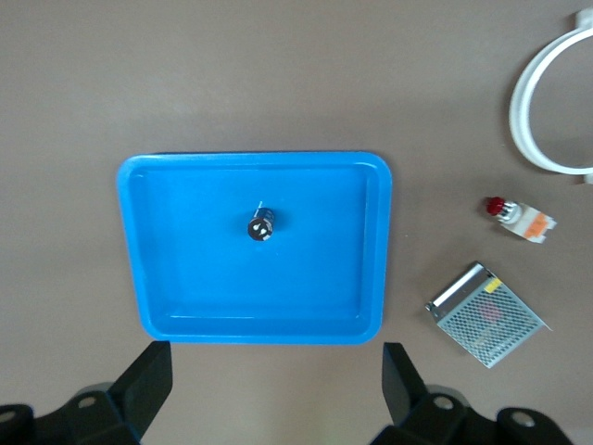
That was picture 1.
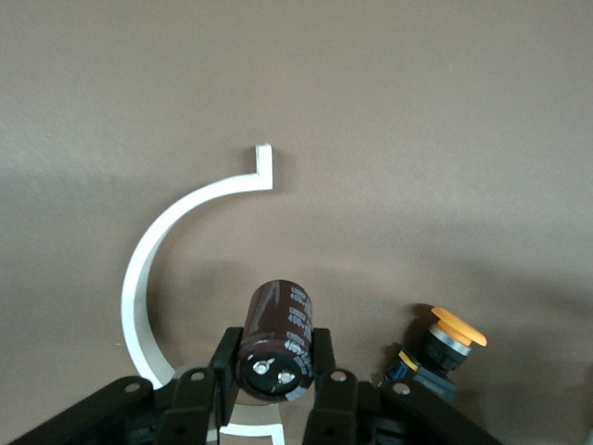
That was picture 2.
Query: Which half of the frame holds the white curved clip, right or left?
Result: left
